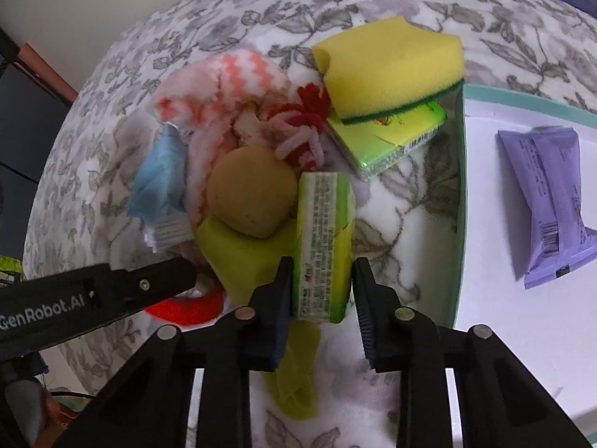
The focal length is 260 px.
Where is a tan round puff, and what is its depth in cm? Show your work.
Location: (250, 193)
Edges: (231, 228), (273, 153)
Size in the image = sqrt((273 - 231)^2 + (228 - 153)^2) = 86 px
Real size ≈ 4.8 cm
Depth = focal length * real size / size in the image = 260 * 4.8 / 86 = 14.5 cm
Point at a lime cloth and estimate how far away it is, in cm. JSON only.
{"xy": [240, 257], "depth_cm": 13.4}
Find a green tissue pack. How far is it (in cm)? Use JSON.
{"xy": [323, 236], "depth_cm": 10.7}
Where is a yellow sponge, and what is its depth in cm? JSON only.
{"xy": [389, 65], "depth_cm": 11.1}
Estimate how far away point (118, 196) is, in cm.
22.0
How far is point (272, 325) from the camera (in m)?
0.076
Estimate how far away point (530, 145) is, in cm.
12.2
